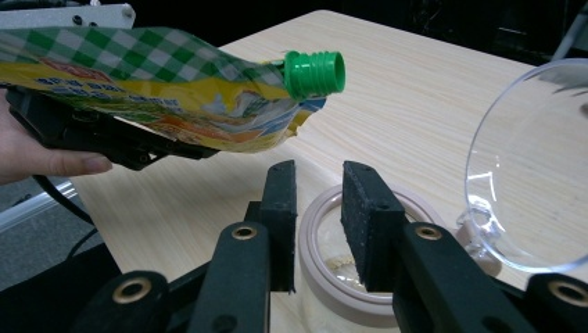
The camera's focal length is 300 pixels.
For this image, determine the depth of the surface at (194, 251). Tell me briefly. Answer: Maybe 262 millimeters.
From the surface at (119, 72), how far is the surface at (476, 117)? Tell me briefly. Answer: That's roughly 403 millimeters.
Along the viewing direction, how far away is the surface at (476, 117)? Tell me briefly. Answer: Depth: 381 millimeters.
Is the surface at (481, 115) set back farther from the camera than the surface at (94, 99)? Answer: yes
What's the length of the vector from the surface at (194, 251) to the surface at (171, 189)? Tell me briefly. Answer: About 85 millimeters, straight-line.
Let me know the depth of the surface at (171, 189). Tell me briefly. Answer: The surface at (171, 189) sits about 316 millimeters away.
In this image, which is closer: the surface at (119, 72) or the surface at (319, 153)? Tell me briefly. Answer: I'd say the surface at (119, 72).
How far is the surface at (481, 115) located from the surface at (319, 153)? Tell me briefly. Answer: Somewhere around 220 millimeters.
